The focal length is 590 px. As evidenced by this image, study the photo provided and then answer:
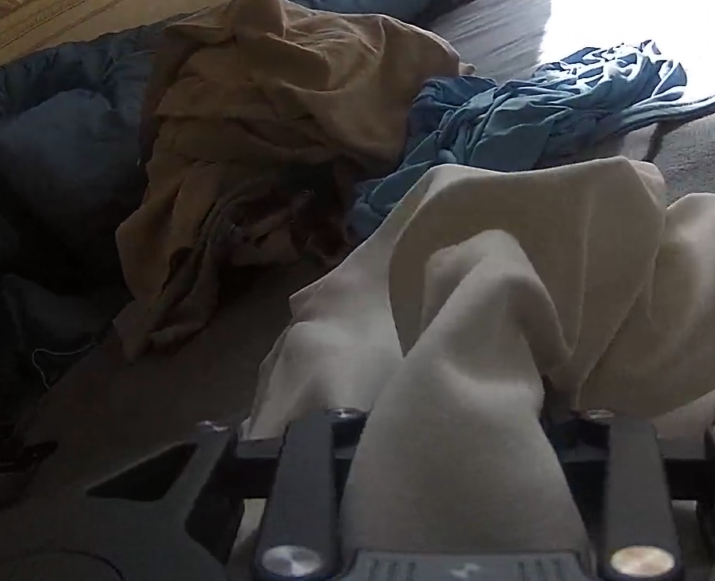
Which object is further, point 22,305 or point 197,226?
point 22,305

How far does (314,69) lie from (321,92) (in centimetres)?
2.6

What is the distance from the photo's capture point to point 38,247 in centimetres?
81.4

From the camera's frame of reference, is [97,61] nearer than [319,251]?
No

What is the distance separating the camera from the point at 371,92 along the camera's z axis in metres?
0.58

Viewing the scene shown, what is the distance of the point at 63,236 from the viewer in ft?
2.64

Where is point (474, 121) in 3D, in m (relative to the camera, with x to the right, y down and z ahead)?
(0.100, -0.148, 0.499)

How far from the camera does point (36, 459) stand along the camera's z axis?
55.7 cm

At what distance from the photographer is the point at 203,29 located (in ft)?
2.22

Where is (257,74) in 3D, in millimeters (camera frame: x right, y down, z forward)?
(-108, -216, 576)

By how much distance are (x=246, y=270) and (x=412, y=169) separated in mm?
239

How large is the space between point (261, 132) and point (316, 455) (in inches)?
21.11

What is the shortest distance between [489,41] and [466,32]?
0.15m

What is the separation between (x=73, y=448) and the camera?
54.3 cm

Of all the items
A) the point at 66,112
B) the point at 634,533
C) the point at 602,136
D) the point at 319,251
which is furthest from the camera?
the point at 66,112

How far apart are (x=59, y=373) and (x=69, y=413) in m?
0.14

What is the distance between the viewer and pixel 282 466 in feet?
0.26

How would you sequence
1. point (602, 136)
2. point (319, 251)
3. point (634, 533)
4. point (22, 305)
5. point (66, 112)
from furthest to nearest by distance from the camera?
1. point (66, 112)
2. point (22, 305)
3. point (319, 251)
4. point (602, 136)
5. point (634, 533)

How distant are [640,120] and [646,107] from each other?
1.9 cm

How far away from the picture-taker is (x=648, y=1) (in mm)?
658

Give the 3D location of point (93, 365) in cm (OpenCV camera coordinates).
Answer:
(-33.4, 9.6, 69.4)

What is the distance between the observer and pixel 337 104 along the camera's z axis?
21.43 inches
